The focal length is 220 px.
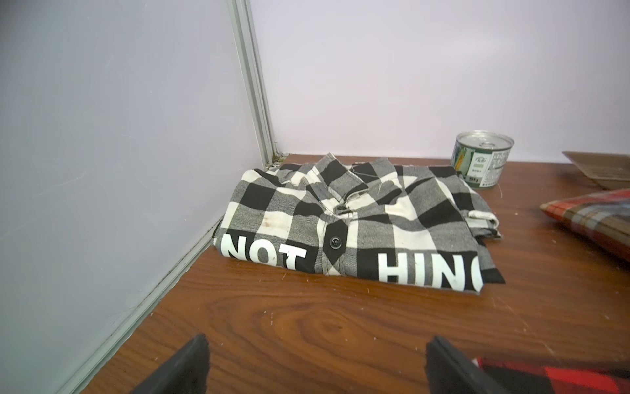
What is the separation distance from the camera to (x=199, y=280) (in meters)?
0.247

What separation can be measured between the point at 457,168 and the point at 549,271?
0.572 ft

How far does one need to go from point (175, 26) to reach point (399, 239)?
42.6 centimetres

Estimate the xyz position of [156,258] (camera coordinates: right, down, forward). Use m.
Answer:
(-0.233, 0.077, 0.324)

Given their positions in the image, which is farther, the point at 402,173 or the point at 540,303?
the point at 402,173

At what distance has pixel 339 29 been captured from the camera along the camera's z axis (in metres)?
0.440

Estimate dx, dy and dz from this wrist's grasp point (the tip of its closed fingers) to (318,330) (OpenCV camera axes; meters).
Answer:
(0.003, 0.055, 0.099)

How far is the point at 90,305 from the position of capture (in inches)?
9.83

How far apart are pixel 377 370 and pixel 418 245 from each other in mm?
114

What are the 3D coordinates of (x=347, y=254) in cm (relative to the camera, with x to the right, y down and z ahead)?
(3.5, 5.2, 23.8)

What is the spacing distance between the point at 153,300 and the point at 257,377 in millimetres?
228

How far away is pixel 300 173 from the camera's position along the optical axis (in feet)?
1.265

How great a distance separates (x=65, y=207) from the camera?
0.749 feet

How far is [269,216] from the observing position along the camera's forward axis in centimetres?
28.4

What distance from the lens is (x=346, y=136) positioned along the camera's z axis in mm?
545

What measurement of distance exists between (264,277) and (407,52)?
468mm

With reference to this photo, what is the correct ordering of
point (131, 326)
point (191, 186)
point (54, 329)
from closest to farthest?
point (54, 329) < point (131, 326) < point (191, 186)

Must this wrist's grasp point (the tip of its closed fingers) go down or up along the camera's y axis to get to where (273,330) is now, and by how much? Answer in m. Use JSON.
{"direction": "down", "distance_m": 0.056}

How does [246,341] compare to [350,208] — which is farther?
[350,208]

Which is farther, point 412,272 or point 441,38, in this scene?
point 441,38

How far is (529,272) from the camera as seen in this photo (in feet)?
0.718

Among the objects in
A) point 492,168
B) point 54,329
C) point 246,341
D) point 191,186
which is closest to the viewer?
point 246,341

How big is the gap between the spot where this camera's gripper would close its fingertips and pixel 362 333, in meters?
0.116

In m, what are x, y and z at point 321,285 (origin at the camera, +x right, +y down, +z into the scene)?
(0.007, 0.081, 0.232)

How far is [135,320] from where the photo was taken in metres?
0.284

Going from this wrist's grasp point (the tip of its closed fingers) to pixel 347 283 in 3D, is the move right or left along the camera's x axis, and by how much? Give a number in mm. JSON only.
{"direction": "right", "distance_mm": 34}

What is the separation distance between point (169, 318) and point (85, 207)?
15.5 centimetres
